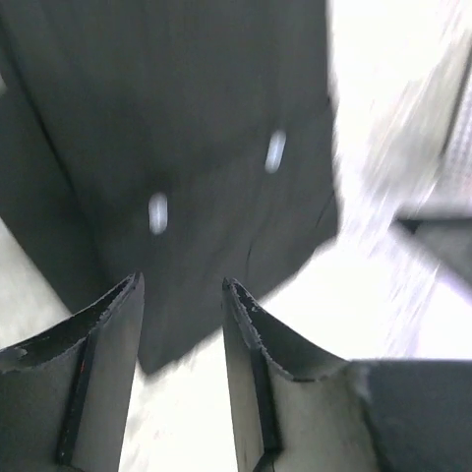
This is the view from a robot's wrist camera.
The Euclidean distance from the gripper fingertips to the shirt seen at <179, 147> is 4.3 inches.
